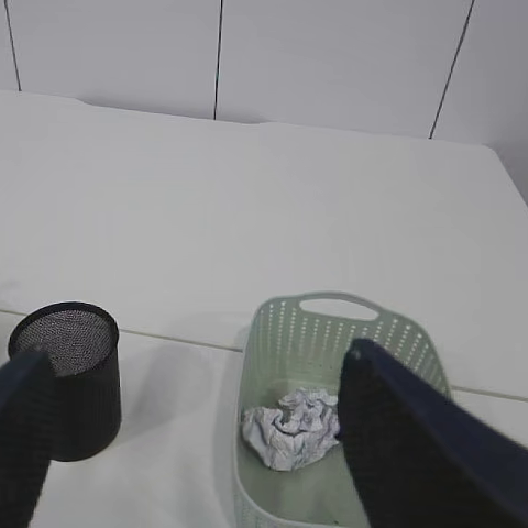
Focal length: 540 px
How far should the fingers shift up or down, in the wrist frame, to be in line with the waste paper located at (293,429) (centimetres)?
23.8 down
What's the lateral misalignment of the waste paper located at (293,429) relative to the jaws (centimetres)?
8.1 right
What is the forward (approach-axis) distance from the jaw tips to the waste paper located at (293,429) (centimetres)? Number only.
22.7
